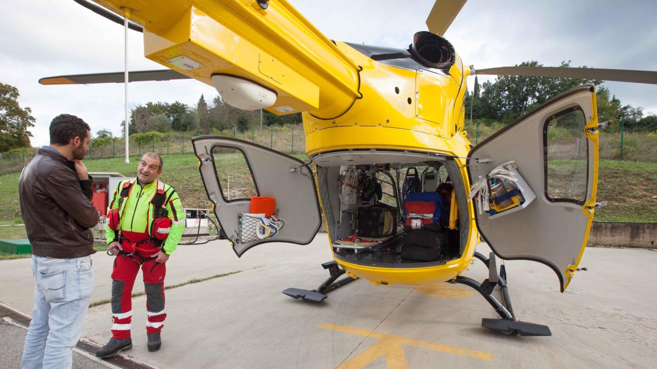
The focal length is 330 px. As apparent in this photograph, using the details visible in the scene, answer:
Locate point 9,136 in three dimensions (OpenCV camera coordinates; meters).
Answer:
(-32.36, -4.88, 33.56)

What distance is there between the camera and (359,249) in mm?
3996

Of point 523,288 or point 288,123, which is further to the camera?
point 288,123

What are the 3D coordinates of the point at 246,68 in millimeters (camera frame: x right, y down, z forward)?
(-460, -652, 1852)

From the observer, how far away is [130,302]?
2990 mm

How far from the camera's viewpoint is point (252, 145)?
167 inches

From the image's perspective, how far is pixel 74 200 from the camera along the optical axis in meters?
2.08

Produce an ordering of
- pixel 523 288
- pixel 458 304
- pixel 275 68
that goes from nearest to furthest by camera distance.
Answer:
1. pixel 275 68
2. pixel 458 304
3. pixel 523 288

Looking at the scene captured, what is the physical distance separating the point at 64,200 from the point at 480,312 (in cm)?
441

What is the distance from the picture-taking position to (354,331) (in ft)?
11.8

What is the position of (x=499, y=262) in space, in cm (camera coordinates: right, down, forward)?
(399, 183, 776)

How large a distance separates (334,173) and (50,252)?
10.1ft

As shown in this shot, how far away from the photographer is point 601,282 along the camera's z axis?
5711mm

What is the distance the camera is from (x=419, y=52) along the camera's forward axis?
341 cm

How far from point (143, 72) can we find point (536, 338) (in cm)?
523

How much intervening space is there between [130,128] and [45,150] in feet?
177

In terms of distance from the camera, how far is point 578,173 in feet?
9.22

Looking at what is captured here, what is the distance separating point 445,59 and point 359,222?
231 cm

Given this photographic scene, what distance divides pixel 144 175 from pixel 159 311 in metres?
1.26

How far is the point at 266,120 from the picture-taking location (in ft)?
102

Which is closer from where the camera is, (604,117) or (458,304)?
(458,304)

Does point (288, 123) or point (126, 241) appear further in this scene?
point (288, 123)

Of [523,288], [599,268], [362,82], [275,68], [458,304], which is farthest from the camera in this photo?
[599,268]
